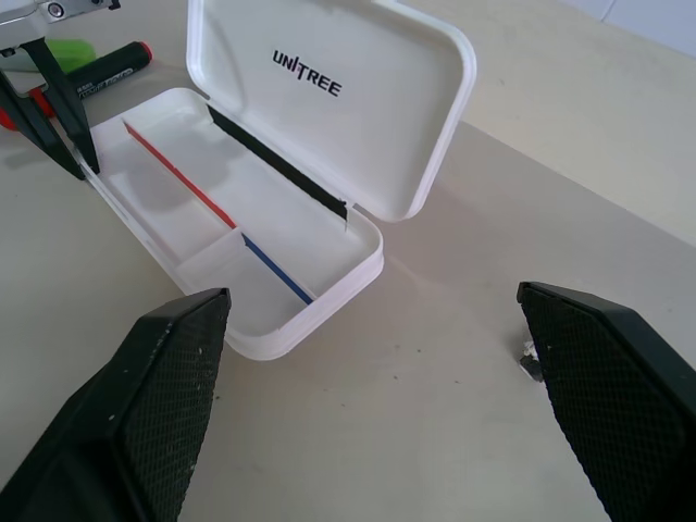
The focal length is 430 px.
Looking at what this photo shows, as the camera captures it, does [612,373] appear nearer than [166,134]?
Yes

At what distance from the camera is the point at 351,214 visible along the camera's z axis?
25.0cm

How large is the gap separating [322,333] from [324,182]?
3.53 inches

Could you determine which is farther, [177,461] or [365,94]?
[365,94]

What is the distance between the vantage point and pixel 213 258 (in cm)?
23.8

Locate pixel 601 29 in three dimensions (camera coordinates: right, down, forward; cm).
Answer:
(31.5, -28.3, 51.4)

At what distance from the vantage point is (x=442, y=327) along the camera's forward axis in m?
0.227

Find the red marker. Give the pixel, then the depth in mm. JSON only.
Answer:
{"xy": [109, 69], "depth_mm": 319}

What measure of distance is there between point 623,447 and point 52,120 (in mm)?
342

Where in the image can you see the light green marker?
(69,48)

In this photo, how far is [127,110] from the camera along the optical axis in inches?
11.97

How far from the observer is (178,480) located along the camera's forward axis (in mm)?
70

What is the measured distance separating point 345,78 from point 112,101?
0.657 ft

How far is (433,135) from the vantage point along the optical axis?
0.644ft

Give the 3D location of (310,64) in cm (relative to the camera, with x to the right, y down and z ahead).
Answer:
(-1.8, -10.7, 23.1)

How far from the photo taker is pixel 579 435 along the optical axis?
0.251 feet

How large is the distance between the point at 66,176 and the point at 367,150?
0.201 m

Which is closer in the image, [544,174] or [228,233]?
[228,233]

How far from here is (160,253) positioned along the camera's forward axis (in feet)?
0.772
